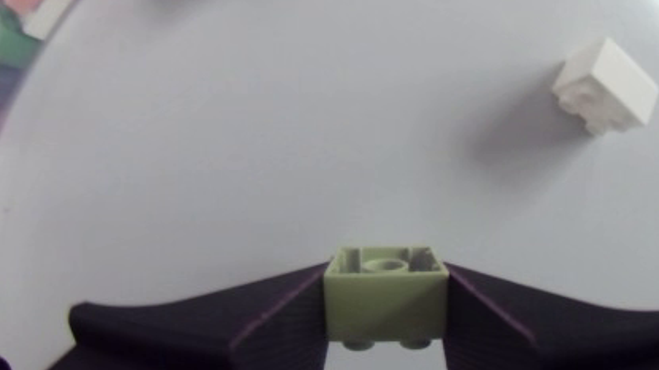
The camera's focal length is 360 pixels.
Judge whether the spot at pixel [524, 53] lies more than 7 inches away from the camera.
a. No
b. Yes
a
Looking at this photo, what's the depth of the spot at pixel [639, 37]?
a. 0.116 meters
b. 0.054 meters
a
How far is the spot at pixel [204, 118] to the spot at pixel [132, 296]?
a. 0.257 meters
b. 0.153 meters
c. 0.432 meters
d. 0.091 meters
d
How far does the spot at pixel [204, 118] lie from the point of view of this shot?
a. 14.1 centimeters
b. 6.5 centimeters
a
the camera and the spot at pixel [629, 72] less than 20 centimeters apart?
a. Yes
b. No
a
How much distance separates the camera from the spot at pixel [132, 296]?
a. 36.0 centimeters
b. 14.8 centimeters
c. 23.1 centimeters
b
